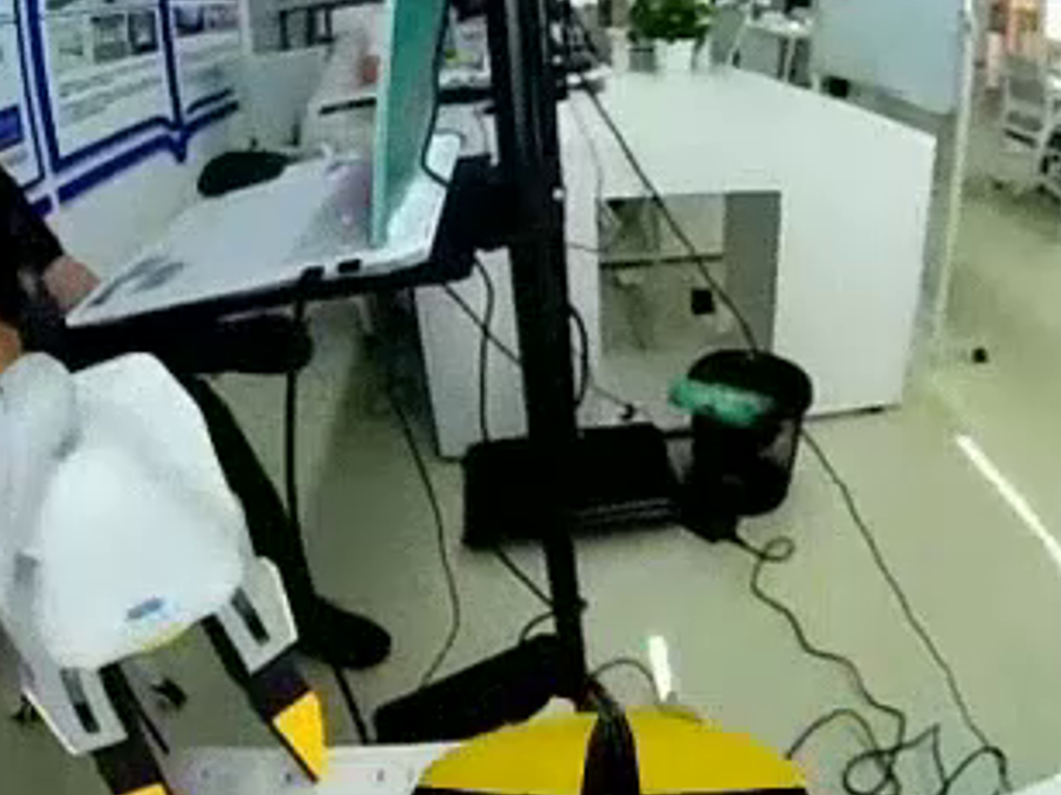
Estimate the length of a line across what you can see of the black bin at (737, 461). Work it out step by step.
Actual size ≈ 34.7 cm
Opposite edges: (749, 350), (749, 513)
Size in the image = 513 - 350 = 163 px
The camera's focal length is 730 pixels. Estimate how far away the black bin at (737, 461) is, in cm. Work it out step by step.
Distance from the camera = focal length * actual size / size in the image = 730 * 34.7 / 163 = 155.4 cm
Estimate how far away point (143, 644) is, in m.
0.140
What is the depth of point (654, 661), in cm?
121.3
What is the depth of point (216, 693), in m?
1.120
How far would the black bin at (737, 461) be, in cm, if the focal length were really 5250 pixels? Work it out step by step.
Distance from the camera = focal length * actual size / size in the image = 5250 * 34.7 / 163 = 1117.6 cm
